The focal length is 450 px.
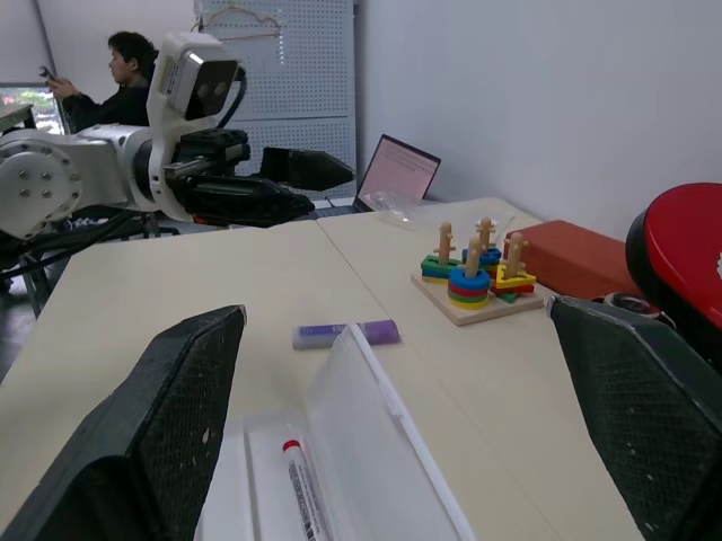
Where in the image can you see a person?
(121,105)

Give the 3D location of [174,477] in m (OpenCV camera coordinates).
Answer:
(-0.027, 0.030, 0.065)

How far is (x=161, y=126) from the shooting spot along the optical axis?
0.949 feet

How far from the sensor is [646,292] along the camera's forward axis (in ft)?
1.475

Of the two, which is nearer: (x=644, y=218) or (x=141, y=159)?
(x=141, y=159)

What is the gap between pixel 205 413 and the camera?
78 millimetres

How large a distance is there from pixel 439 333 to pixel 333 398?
0.203 meters

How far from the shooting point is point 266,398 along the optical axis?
0.405 metres

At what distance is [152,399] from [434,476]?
178mm

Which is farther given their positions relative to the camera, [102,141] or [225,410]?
[102,141]

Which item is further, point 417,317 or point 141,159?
point 417,317

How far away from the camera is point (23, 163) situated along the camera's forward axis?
0.919 ft

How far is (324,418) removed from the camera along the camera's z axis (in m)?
0.346

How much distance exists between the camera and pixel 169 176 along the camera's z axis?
29.2 cm

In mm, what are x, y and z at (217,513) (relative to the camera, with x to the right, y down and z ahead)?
(-95, 166, 304)

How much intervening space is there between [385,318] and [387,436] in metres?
0.274

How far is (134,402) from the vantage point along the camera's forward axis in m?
0.063

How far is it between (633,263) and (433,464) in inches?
15.07
